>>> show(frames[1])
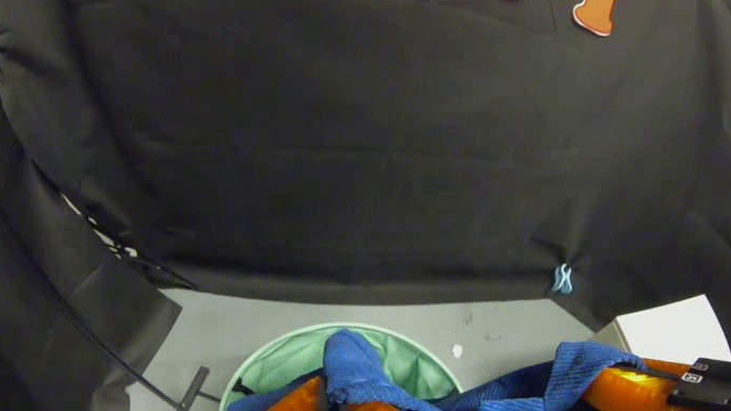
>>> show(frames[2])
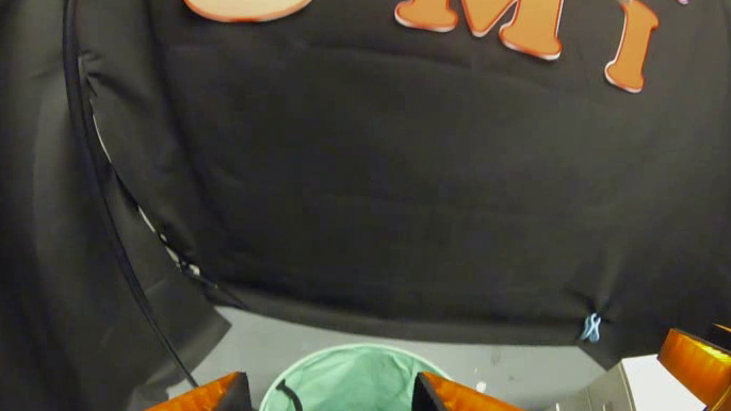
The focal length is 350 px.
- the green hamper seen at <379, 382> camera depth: 59.9 cm.
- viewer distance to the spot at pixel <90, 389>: 51.3 cm.
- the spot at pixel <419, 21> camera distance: 52.7 cm.
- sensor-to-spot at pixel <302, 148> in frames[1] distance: 62.6 cm.
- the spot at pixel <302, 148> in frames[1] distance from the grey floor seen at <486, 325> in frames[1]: 82.5 cm.
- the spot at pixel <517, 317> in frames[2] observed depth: 98.9 cm.
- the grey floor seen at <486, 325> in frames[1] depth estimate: 97.4 cm.
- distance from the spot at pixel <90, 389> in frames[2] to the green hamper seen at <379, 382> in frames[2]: 73.1 cm.
